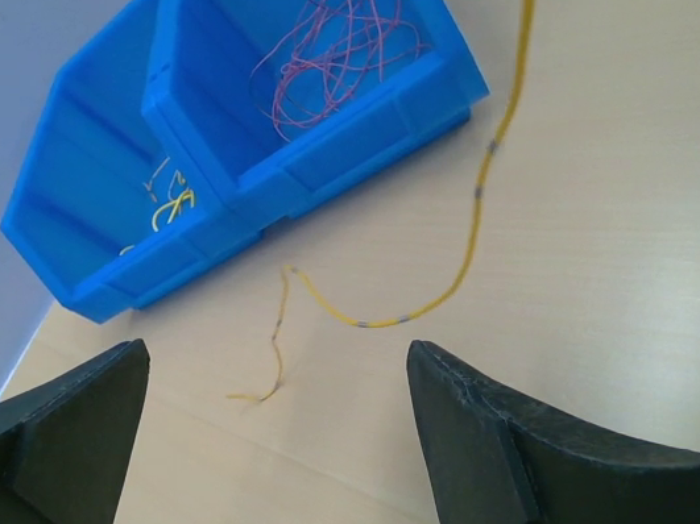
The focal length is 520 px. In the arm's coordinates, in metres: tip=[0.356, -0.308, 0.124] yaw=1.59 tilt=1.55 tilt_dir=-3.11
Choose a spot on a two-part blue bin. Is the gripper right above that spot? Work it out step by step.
Two-part blue bin: at (175, 58)
Going straight down, the gripper lands at: (437, 454)
Offset right in the image ≈ -0.068 m
Offset up in the image ≈ 0.217 m
Image right, in the arm's axes = (cos(yaw), sin(yaw)) = (cos(1.59), sin(1.59)) = (-0.019, 1.000)
Image up, in the arm's axes = (-sin(yaw), cos(yaw)) = (-1.000, -0.019)
Move = offset right · image right + offset up · image up = -0.068 · (-0.019, 1.000) + 0.217 · (-1.000, -0.019) = (-0.216, -0.072) m
Goal = tip + move = (0.356, -0.308) + (-0.216, -0.072) = (0.140, -0.380) m
Length of the move = √((-0.216)² + (-0.072)²) = 0.228 m
Lined up (within 0.02 m)? 0.228 ≥ 0.02, so no
